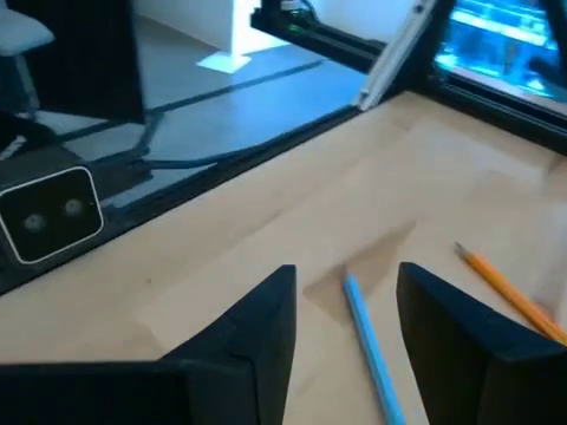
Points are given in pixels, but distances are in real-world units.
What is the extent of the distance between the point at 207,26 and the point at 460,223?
2870 mm

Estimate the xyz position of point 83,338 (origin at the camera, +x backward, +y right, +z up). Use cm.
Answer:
(-17.9, -9.0, -5.7)

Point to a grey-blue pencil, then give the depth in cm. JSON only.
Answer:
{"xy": [367, 338], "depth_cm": 19.2}

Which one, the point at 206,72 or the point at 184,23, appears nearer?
the point at 206,72

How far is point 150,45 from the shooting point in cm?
263.5

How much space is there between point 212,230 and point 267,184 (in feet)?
0.205

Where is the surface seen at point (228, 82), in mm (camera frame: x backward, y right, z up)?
(-2336, -323, 778)

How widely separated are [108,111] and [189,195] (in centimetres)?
169.6

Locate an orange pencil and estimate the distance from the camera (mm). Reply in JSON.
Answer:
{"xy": [510, 295], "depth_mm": 225}

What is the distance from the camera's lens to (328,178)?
0.989ft

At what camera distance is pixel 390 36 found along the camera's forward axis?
48.1cm

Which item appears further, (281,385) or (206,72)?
(206,72)

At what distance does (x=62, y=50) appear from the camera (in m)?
1.586

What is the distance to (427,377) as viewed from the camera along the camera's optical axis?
0.082 meters

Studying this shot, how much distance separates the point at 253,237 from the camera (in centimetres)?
24.1

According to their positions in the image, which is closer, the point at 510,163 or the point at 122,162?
the point at 122,162

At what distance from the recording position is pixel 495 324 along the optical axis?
0.066m

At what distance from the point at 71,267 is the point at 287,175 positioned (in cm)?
15.5

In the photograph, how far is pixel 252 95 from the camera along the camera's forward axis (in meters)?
2.246
